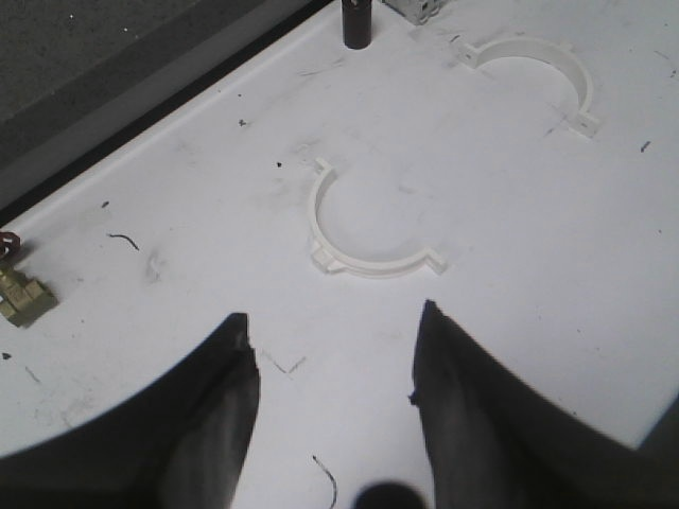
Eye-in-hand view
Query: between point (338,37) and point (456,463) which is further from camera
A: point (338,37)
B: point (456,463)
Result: A
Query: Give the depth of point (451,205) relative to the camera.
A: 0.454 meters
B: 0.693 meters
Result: A
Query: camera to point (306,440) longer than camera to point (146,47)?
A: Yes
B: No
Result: B
